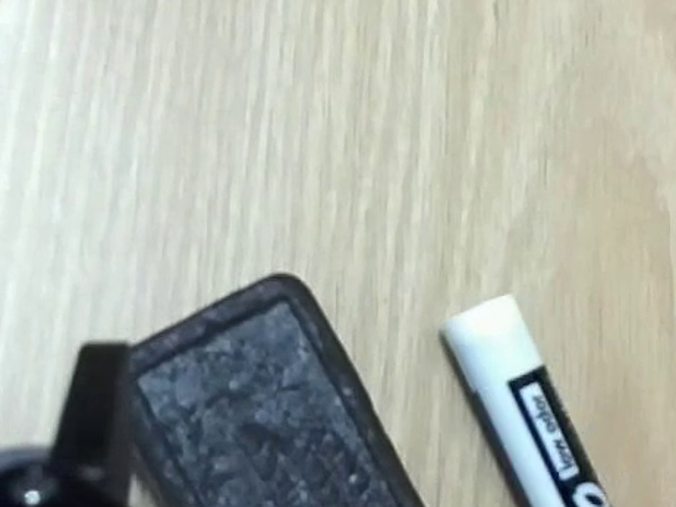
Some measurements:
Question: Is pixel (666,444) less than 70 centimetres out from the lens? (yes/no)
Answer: yes

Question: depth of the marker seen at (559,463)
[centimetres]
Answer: 25.3 centimetres

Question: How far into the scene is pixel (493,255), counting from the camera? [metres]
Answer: 0.278 metres

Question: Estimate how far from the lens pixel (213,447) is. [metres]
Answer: 0.227 metres

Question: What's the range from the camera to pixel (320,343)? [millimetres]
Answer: 239 millimetres

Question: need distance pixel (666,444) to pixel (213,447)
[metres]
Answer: 0.117 metres

